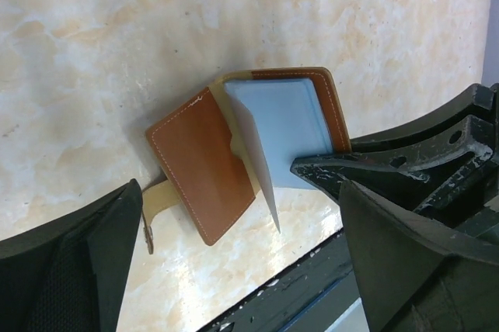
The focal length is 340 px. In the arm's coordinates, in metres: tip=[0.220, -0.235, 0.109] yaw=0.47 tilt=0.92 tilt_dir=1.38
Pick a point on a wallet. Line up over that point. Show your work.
Wallet: pixel (263, 119)
Spot straight below the gripper: (156, 157)
Offset right in the picture ≈ 0.069 m
Offset up in the picture ≈ 0.022 m
Picture right, in the arm's axes = (cos(yaw), sin(yaw)) = (cos(0.47), sin(0.47)) = (0.892, 0.453)
Picture up, in the arm's axes = (-sin(yaw), cos(yaw)) = (-0.453, 0.892)
Move = offset right × picture right + offset up × picture up = 0.069 × (0.892, 0.453) + 0.022 × (-0.453, 0.892) = (0.052, 0.051) m
Target = tip + move = (0.220, -0.235) + (0.052, 0.051) = (0.272, -0.184) m
Length of the move = √(0.052² + 0.051²) = 0.073 m
Already lined up (within 0.02 m)? 0.073 ≥ 0.02, so no
